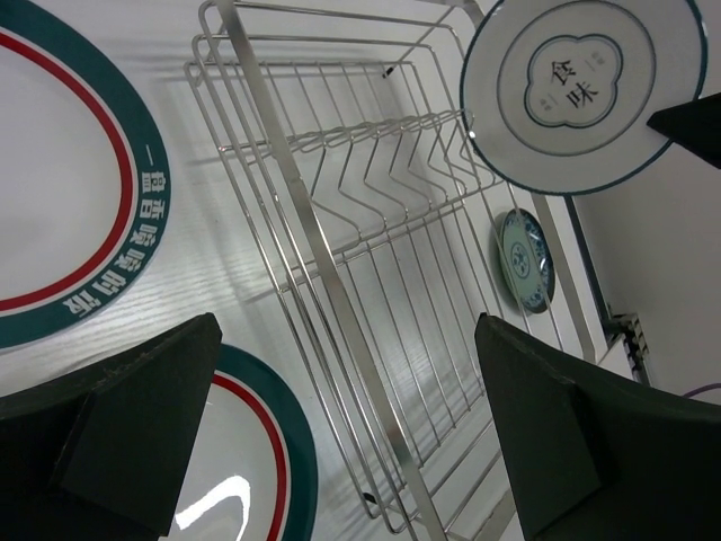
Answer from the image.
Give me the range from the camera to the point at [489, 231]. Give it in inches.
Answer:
That's 23.1 inches.
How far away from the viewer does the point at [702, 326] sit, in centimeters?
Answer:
The depth is 87.9 centimeters.
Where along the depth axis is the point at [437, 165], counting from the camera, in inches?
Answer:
Somewhere near 20.9 inches.
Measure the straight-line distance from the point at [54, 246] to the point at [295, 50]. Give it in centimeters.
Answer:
It comes to 27.1 centimeters.
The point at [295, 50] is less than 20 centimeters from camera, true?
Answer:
no
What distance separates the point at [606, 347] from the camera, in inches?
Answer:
It's roughly 31.8 inches from the lens.
